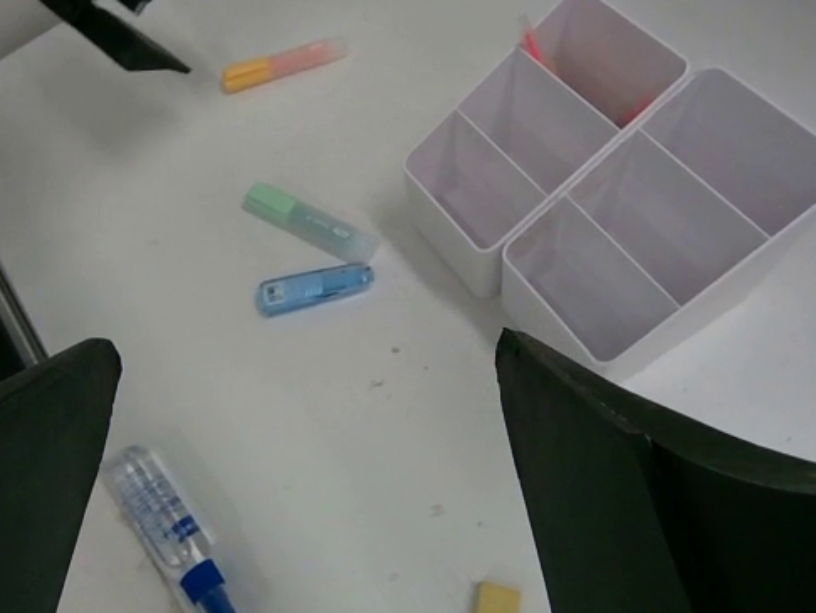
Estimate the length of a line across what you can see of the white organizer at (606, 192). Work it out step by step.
Real span ≈ 18.4 cm
Edges: (504, 308), (715, 69)
Apparent span = √((715 − 504)² + (308 − 69)²) = 319 px
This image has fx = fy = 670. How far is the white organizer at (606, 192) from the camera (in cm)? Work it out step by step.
Distance from the camera = focal length × real span / apparent span = 670 × 18.4 / 319 = 38.6 cm
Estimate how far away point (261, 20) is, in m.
0.65
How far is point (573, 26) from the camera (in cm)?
42.7
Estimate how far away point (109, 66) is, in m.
0.66
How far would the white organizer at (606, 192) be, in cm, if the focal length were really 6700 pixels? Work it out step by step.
Distance from the camera = focal length × real span / apparent span = 6700 × 18.4 / 319 = 386.5 cm
